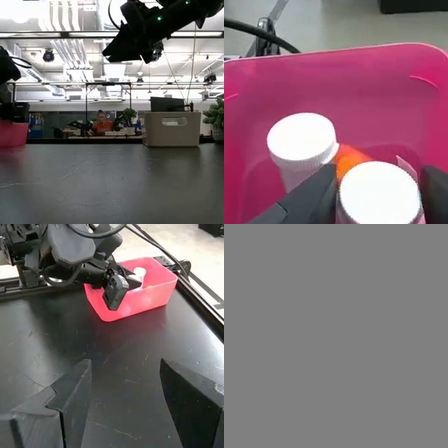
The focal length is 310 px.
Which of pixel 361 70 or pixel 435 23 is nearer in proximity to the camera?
pixel 361 70

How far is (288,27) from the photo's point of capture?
2215 millimetres

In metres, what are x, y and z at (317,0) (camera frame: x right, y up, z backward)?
(-0.146, 0.914, -2.553)

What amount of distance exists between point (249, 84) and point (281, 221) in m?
0.11

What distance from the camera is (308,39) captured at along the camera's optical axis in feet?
6.80

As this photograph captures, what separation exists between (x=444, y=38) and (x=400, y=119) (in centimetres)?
193.2

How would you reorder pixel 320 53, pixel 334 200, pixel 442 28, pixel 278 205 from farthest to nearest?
pixel 442 28, pixel 320 53, pixel 334 200, pixel 278 205

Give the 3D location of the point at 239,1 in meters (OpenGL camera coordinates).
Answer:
(-0.812, 0.933, -2.656)

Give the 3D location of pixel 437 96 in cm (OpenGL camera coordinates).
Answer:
(5.4, 0.8, -15.9)

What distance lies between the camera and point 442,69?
150 millimetres

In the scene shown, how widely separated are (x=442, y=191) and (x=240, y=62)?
12.0 cm

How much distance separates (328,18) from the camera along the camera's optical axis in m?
2.29

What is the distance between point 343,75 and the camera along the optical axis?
0.536 ft

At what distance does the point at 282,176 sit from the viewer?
0.12 meters

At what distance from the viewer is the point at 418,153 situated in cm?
18.8

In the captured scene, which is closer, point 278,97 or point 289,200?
point 289,200

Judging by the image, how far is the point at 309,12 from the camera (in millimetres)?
2386

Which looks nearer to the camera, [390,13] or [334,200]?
[334,200]

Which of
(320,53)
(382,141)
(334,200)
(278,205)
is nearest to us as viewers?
(278,205)

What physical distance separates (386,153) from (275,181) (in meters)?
0.07

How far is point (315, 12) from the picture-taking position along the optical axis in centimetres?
237.8

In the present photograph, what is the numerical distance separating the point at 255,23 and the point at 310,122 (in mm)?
2345
